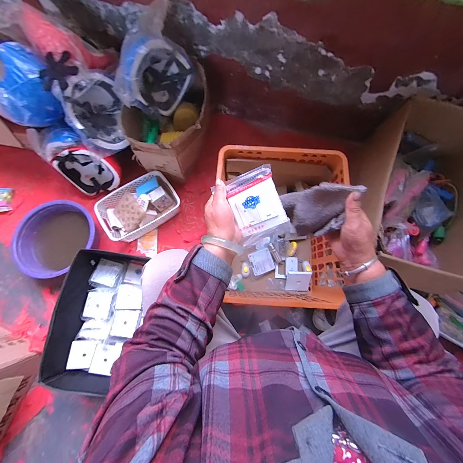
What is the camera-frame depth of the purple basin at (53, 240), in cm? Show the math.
Opposite edges: (11, 240), (95, 240)
Actual size across the view: about 33.3 cm
Apparent size = 95 - 11 = 84 px
Focal length: about 210 px
Depth = focal length * actual size / apparent size = 210 * 33.3 / 84 = 83.2 cm
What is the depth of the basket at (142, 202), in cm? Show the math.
Opposite edges: (102, 229), (174, 189)
Actual size across the view: about 33.8 cm
Apparent size = sqrt((174 - 102)^2 + (229 - 189)^2) = 82 px
Depth = focal length * actual size / apparent size = 210 * 33.8 / 82 = 86.6 cm
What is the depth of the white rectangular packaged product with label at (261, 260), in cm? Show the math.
Opposite edges: (257, 250), (265, 274)
Actual size across the view: about 9.8 cm
Apparent size = sqrt((265 - 257)^2 + (274 - 250)^2) = 25 px
Depth = focal length * actual size / apparent size = 210 * 9.8 / 25 = 82.3 cm
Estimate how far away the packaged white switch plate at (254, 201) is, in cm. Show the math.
Opposite edges: (246, 172), (268, 236)
Actual size across the view: about 12.2 cm
Apparent size = sqrt((268 - 246)^2 + (236 - 172)^2) = 68 px
Depth = focal length * actual size / apparent size = 210 * 12.2 / 68 = 37.7 cm
